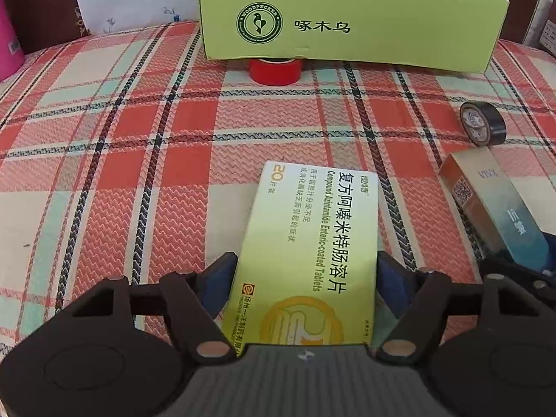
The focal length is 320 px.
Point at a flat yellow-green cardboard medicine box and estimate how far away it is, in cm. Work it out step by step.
Position in the image: (310, 254)
Endpoints: (239, 255), (376, 264)
Apparent size = sqrt((376 - 239)^2 + (264 - 255)^2) = 137 px
Actual size ≈ 6.2 cm
Depth = focal length * actual size / apparent size = 320 * 6.2 / 137 = 14.5 cm
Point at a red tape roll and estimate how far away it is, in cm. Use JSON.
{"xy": [275, 71], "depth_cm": 24.9}
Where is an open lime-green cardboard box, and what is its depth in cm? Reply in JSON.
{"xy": [352, 24], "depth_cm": 23.4}
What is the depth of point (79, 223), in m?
0.164
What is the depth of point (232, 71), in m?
0.265
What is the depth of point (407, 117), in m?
0.245
